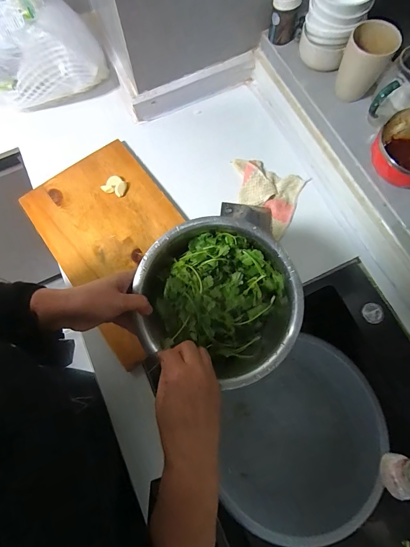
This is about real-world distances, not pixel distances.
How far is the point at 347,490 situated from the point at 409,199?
1.875 ft

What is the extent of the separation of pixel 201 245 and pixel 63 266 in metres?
0.31

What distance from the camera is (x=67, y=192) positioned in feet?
2.08

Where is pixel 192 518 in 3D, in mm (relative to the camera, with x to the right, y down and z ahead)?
(-12, 223, 294)

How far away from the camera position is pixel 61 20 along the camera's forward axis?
60.4cm

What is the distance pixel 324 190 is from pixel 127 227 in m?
0.41

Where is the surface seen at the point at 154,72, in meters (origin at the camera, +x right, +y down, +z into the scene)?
(-0.104, -0.409, 0.631)

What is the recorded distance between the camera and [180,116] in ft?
2.35

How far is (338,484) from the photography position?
658 millimetres

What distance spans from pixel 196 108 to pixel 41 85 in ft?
1.06

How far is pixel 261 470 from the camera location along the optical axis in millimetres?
687

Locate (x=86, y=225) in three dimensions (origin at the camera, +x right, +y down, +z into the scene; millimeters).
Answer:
(-234, -95, 612)

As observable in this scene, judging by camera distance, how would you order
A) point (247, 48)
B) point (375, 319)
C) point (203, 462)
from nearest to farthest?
point (203, 462)
point (375, 319)
point (247, 48)

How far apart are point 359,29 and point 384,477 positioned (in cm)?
64.7

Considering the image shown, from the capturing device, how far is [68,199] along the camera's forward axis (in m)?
0.63

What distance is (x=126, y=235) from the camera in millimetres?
604

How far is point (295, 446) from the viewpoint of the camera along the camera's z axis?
2.268ft

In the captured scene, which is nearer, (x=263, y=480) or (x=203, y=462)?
(x=203, y=462)

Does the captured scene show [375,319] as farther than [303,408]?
No

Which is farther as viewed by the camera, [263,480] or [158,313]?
[263,480]

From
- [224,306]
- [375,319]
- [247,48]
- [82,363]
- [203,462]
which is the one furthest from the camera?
[247,48]

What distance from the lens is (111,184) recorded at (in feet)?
2.04

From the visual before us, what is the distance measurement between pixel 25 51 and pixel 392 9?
0.68 m
